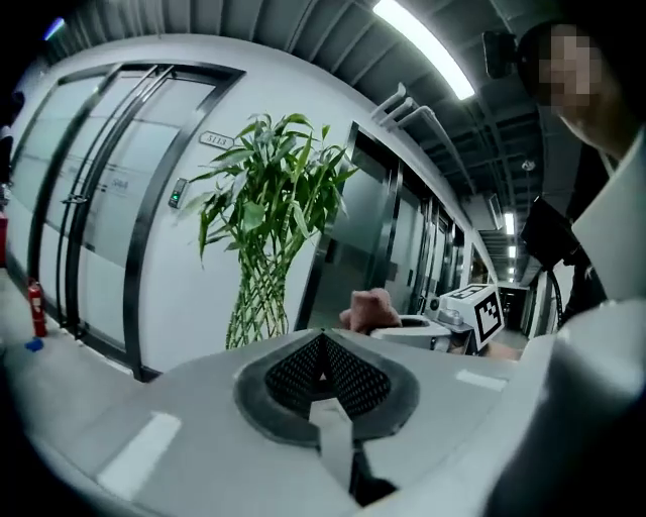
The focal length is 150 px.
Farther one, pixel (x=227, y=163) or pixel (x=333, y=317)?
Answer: Pixel (x=333, y=317).
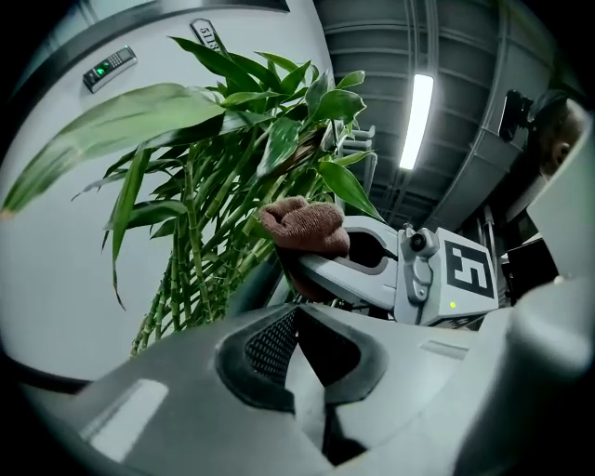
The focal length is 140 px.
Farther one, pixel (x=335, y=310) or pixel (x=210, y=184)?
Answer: Pixel (x=210, y=184).
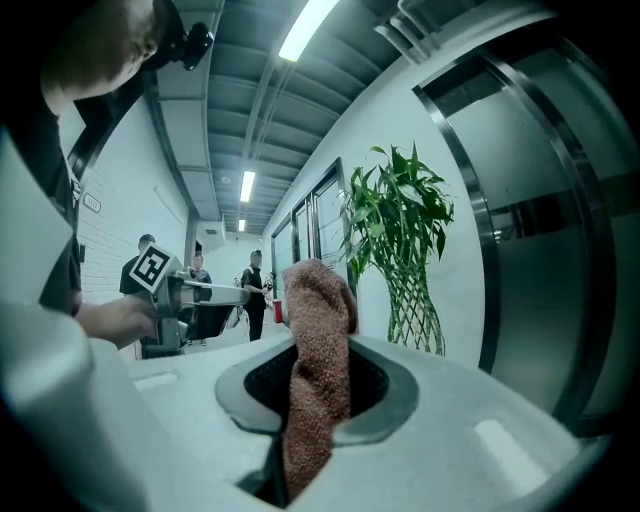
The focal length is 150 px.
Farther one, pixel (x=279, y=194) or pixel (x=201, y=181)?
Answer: Pixel (x=279, y=194).
